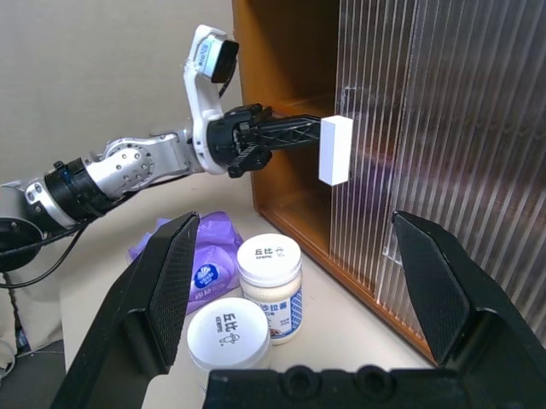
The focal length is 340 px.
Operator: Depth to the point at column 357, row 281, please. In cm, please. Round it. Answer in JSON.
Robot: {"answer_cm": 31}
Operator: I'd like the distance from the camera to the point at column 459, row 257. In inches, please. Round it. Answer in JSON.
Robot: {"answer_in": 3}
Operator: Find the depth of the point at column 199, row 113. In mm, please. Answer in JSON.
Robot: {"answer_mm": 316}
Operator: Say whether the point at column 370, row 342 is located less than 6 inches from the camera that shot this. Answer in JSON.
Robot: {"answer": false}
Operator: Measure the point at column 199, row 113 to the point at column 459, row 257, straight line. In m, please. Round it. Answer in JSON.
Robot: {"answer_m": 0.28}
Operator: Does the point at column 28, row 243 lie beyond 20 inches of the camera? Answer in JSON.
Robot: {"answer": false}
